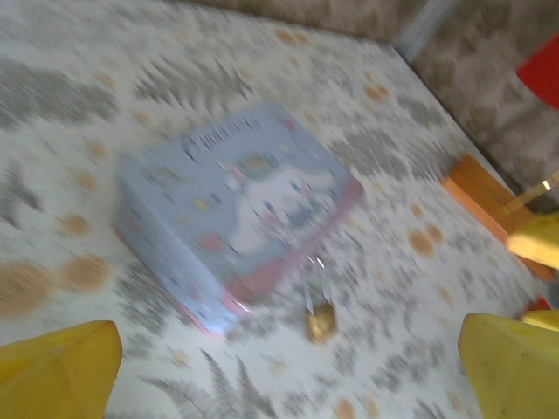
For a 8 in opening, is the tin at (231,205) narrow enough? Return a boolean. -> True
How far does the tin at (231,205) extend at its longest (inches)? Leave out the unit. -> 7.1
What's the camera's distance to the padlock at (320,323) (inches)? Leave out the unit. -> 11.1
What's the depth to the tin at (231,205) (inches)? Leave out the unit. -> 9.3
